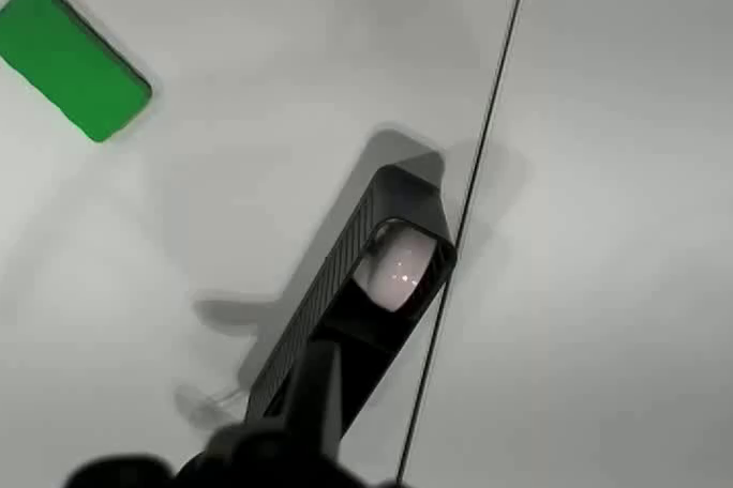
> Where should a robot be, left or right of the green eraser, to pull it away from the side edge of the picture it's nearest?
right
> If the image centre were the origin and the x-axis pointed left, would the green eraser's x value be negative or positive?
positive
